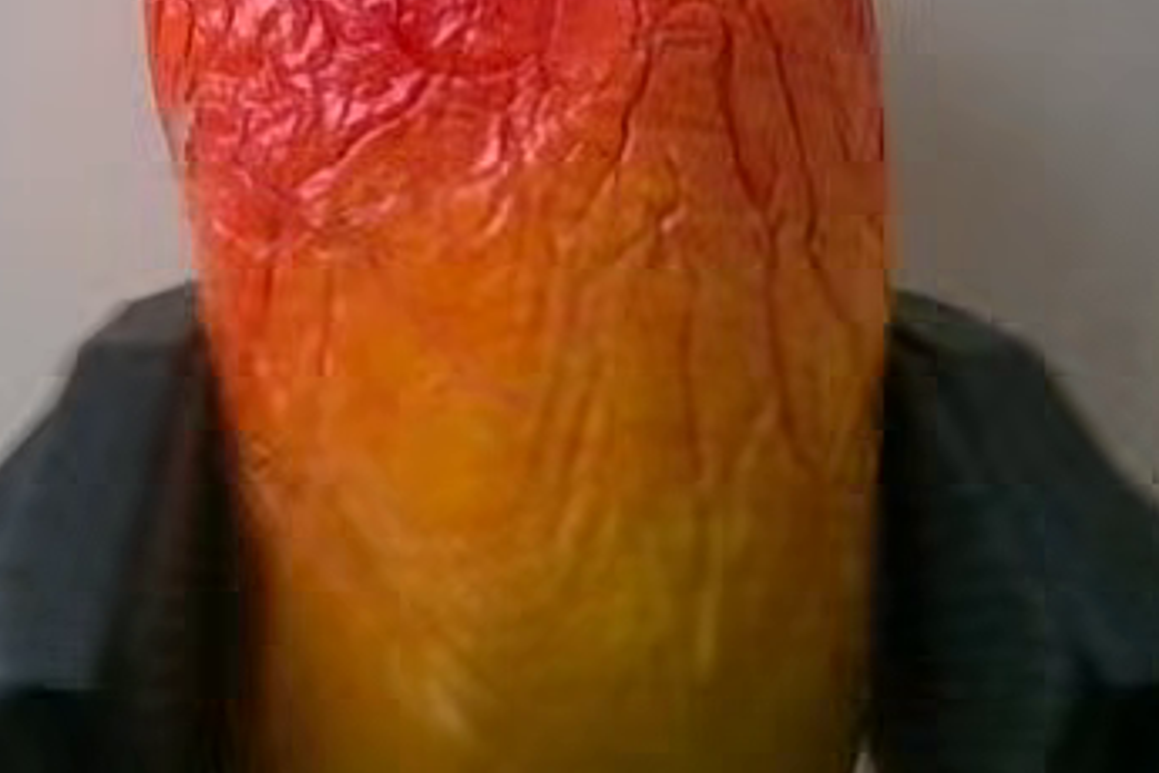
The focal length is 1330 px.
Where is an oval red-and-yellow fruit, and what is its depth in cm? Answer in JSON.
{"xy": [515, 45], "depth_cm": 7.1}
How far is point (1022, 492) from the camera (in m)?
0.066
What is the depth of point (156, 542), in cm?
6.5
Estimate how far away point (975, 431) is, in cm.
6.9
